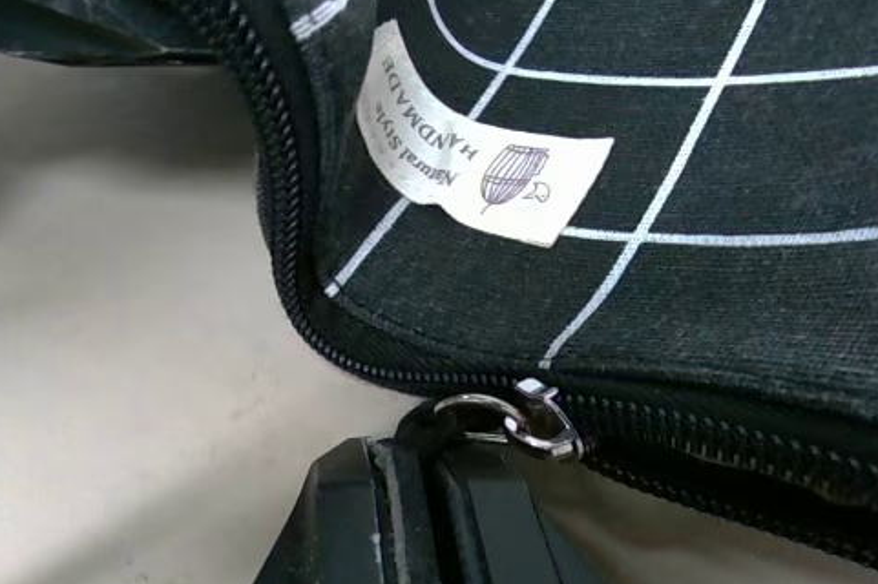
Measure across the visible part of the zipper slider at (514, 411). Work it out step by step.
Actual size ~ 1.5 cm
Edge pixels: (451, 396), (573, 426)
Apparent size = sqrt((573 - 451)**2 + (426 - 396)**2) = 126 px
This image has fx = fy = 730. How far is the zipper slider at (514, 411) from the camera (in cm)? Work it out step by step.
Depth = focal length * actual size / apparent size = 730 * 1.5 / 126 = 8.7 cm
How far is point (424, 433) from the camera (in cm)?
8.1
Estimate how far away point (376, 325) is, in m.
0.10
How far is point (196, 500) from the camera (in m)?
0.12
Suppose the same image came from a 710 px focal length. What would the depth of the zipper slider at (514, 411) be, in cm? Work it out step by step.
Depth = focal length * actual size / apparent size = 710 * 1.5 / 126 = 8.5 cm
